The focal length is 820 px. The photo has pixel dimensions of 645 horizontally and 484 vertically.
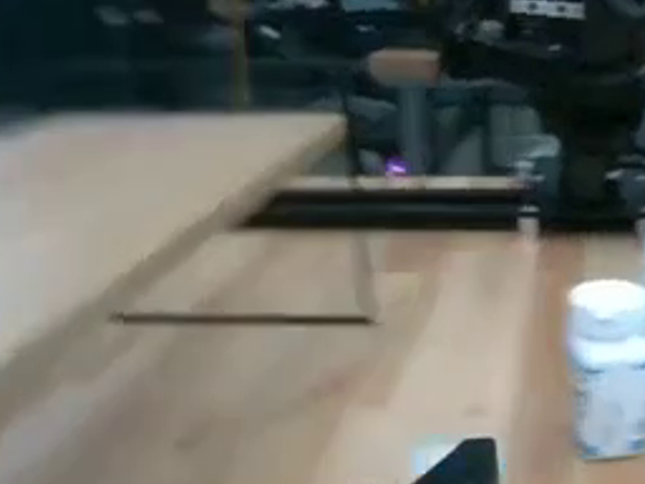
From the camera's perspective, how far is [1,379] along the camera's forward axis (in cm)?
23.6

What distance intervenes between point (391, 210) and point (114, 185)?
41.9 centimetres

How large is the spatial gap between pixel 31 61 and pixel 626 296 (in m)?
4.62

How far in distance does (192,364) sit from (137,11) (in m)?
4.12

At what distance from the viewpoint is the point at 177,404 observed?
51.9 centimetres

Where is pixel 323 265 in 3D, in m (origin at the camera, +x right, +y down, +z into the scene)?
(0.004, 0.021, 0.720)

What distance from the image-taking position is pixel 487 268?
0.67m

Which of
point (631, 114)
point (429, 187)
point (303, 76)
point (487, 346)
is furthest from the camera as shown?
point (303, 76)

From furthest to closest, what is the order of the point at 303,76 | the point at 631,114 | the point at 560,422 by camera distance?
the point at 303,76 > the point at 631,114 > the point at 560,422

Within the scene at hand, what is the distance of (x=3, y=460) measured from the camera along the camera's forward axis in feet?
1.59

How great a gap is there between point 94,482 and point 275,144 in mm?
203

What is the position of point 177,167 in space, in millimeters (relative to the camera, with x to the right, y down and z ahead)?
(-68, -36, 440)

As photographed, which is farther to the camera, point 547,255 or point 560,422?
point 547,255

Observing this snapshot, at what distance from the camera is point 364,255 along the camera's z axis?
73.1 cm

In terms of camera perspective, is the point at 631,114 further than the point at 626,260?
Yes

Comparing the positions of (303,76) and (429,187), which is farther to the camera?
(303,76)

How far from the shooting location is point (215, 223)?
361 mm

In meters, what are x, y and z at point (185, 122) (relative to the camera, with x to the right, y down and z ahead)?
(-0.080, -0.073, 0.551)

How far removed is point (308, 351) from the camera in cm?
56.5

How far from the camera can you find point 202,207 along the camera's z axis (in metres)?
0.36

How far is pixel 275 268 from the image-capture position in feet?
2.38

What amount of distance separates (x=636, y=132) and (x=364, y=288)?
0.961ft

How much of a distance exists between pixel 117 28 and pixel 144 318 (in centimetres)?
406.6
